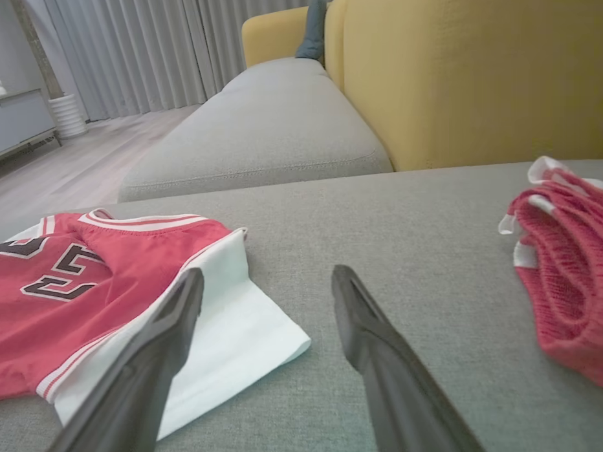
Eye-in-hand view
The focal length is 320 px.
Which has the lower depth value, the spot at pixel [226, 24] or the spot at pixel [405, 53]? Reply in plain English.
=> Of the spot at pixel [226, 24] and the spot at pixel [405, 53], the camera is closer to the spot at pixel [405, 53].
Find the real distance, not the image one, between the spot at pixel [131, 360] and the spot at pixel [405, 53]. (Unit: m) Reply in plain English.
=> distance from the spot at pixel [131, 360] to the spot at pixel [405, 53] is roughly 0.618 metres
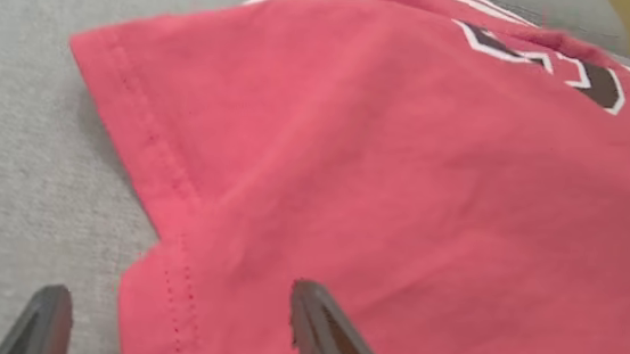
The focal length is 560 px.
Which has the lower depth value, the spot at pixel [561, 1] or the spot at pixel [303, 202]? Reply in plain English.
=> Of the spot at pixel [561, 1] and the spot at pixel [303, 202], the camera is closer to the spot at pixel [303, 202].
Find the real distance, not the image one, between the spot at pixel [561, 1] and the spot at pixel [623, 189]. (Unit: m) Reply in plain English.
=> distance from the spot at pixel [561, 1] to the spot at pixel [623, 189] is roughly 0.530 metres
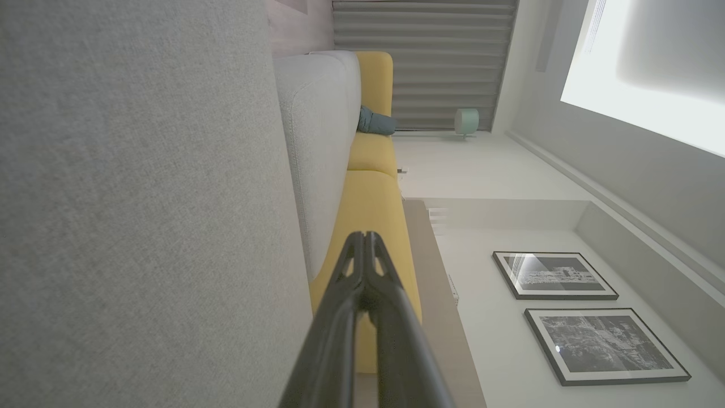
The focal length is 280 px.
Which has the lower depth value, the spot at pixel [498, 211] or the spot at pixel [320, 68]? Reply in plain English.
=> Of the spot at pixel [498, 211] and the spot at pixel [320, 68], the camera is closer to the spot at pixel [320, 68].
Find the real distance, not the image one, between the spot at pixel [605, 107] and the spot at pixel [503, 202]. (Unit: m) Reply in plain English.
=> distance from the spot at pixel [605, 107] to the spot at pixel [503, 202] is roughly 1.256 metres
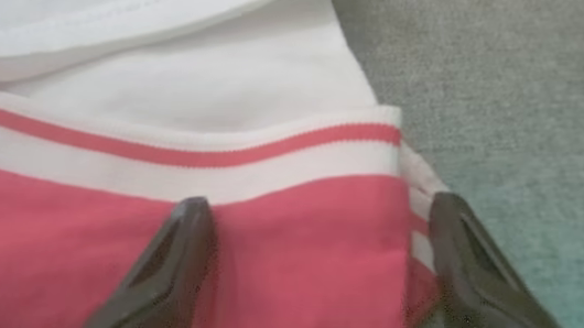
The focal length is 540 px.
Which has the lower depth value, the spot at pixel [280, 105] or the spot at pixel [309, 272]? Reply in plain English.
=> Of the spot at pixel [280, 105] and the spot at pixel [309, 272], the camera is closer to the spot at pixel [309, 272].
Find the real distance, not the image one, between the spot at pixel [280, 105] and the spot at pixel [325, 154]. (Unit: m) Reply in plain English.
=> distance from the spot at pixel [280, 105] to the spot at pixel [325, 154] is roughly 0.021 metres
